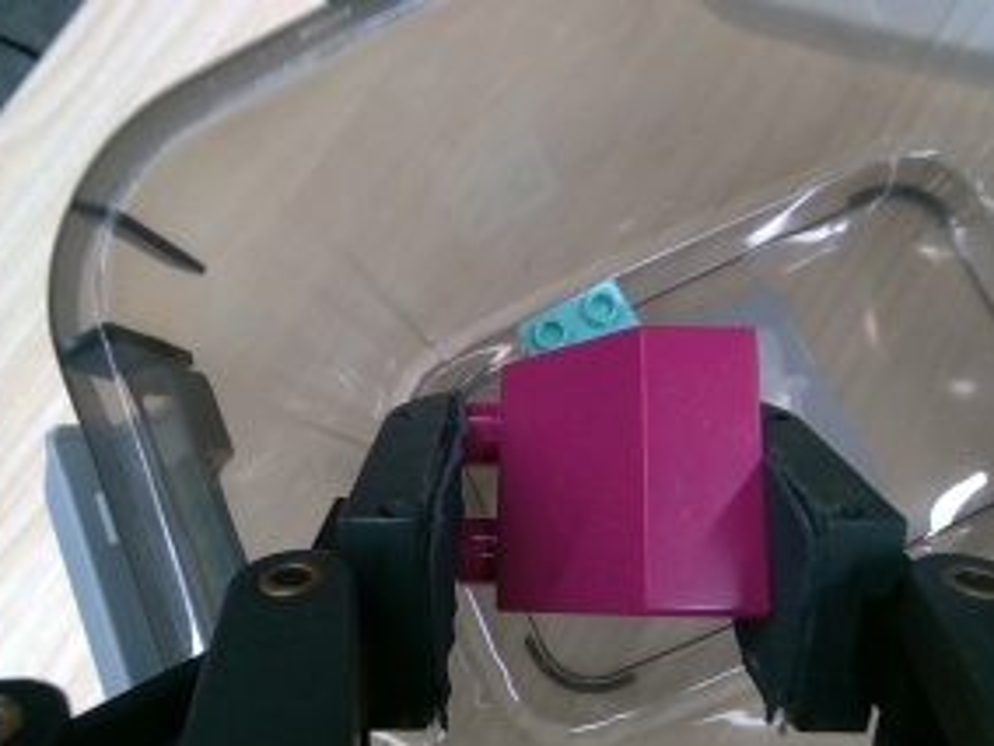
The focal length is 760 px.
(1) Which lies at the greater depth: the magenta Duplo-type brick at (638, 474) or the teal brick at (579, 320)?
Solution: The teal brick, by depth.
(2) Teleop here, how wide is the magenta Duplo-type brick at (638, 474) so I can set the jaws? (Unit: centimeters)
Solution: My estimate is 3.5 cm.
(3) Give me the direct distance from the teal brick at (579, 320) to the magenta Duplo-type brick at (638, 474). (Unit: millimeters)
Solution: 132 mm or so.
